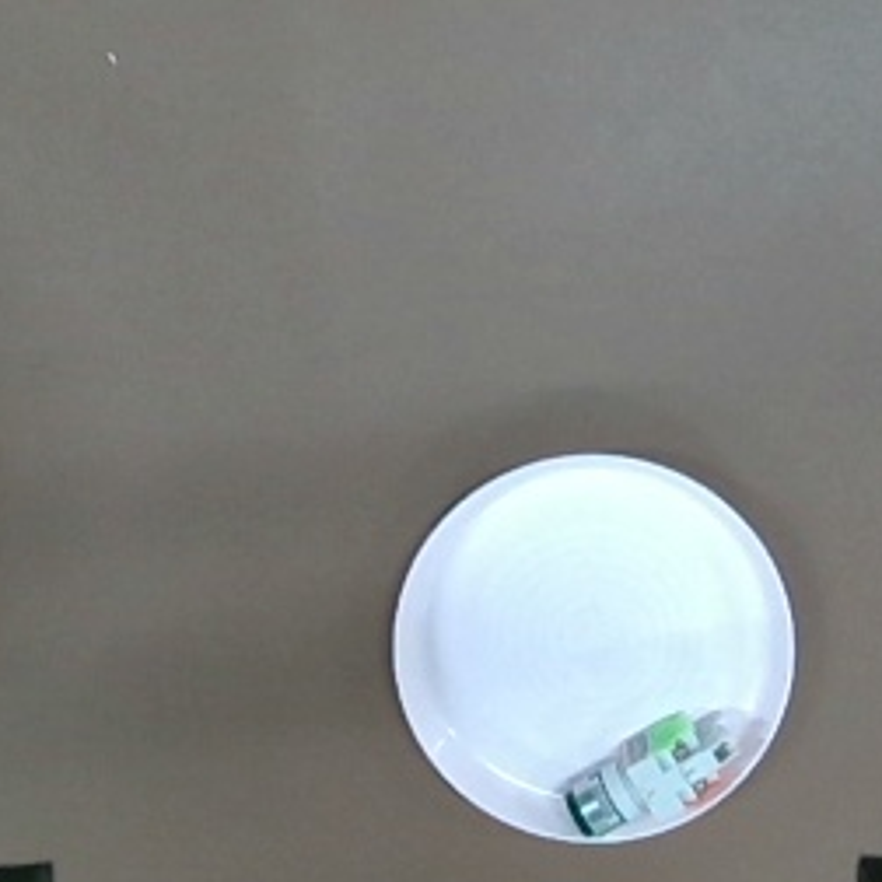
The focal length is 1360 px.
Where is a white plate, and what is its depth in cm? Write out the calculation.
Position in the image: (589, 600)
Opposite edges: (400, 696), (781, 590)
Span in the image = √((781 − 400)² + (696 − 590)²) = 395 px
Real span ≈ 18.3 cm
Distance from the camera = focal length × real span ÷ span in the image = 1360 × 18.3 ÷ 395 = 63.0 cm
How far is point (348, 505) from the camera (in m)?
0.636
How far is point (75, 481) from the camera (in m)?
0.638
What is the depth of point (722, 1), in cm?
60.4
